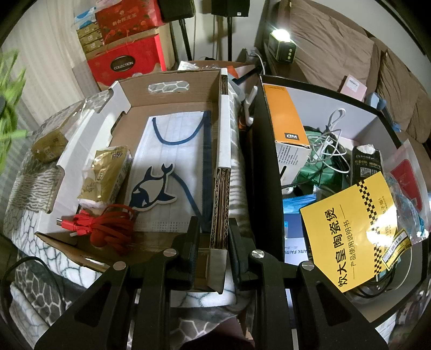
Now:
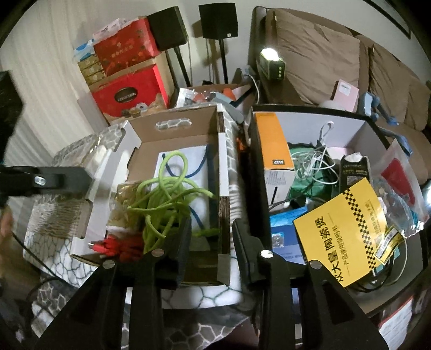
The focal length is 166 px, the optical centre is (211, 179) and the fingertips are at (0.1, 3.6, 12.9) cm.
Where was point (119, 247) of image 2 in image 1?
[92, 224]
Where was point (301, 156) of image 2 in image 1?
[310, 138]
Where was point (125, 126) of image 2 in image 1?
[114, 87]
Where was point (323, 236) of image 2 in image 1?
[333, 231]
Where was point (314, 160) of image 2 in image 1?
[326, 143]
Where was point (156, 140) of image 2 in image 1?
[148, 105]
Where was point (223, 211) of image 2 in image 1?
[220, 188]
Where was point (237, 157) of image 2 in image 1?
[238, 131]
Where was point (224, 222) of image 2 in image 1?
[221, 202]
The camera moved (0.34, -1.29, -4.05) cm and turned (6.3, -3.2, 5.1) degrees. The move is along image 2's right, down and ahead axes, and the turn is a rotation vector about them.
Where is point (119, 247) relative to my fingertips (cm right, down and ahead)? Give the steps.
Same point in image 1: (92, 224)
Lens distortion: too large to triangulate
Estimated depth ≈ 17.0 cm
Right of the camera ≈ -11.3 cm
Down from the camera ≈ 8.4 cm
Offset = (right, down, depth) - fingertips = (-11.3, 8.4, 17.0) - (0.1, 3.6, 12.9) = (-11.4, 4.8, 4.1) cm
Between the fingers? no
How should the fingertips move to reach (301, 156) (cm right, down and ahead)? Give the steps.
Same point in image 1: (310, 138)
Lens distortion: too large to triangulate
Estimated depth ≈ 26.4 cm
Right of the camera ≈ 16.1 cm
Down from the camera ≈ -4.2 cm
Offset = (right, down, depth) - fingertips = (16.1, -4.2, 26.4) - (0.1, 3.6, 12.9) = (16.0, -7.8, 13.5) cm
Between the fingers? no
